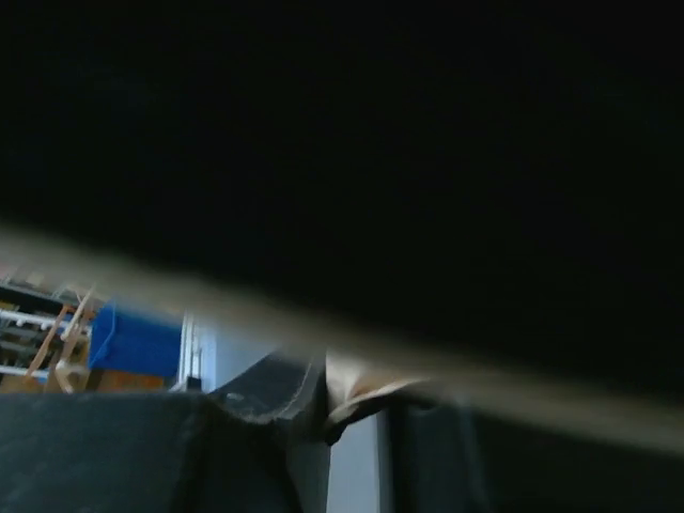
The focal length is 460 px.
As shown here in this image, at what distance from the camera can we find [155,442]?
0.032 m

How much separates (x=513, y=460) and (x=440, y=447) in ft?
0.049

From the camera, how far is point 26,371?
2.960 m

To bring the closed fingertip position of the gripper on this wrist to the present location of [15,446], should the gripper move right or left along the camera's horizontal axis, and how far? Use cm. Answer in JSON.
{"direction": "left", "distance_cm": 2.1}

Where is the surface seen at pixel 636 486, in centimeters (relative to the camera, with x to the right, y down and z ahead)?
(1.9, 1.5, 2.9)

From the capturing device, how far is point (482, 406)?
0.109ft

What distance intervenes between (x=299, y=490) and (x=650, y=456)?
1.94 inches

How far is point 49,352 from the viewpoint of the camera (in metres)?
3.083

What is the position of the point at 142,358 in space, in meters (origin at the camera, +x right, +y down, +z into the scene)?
(-1.150, 0.591, 2.677)

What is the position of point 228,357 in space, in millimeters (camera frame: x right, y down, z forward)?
(-180, 160, 734)

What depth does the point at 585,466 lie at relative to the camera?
3.0 centimetres

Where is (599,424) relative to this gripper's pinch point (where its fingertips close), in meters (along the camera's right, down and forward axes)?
(0.021, -0.005, -0.116)

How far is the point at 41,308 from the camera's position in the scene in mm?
3544

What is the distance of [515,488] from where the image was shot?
1.17 inches

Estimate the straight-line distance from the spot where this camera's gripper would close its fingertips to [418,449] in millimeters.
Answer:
100

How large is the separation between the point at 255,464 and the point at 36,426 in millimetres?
23

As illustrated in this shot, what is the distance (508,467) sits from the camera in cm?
3.1

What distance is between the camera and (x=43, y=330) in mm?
3188

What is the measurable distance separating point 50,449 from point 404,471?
0.040m
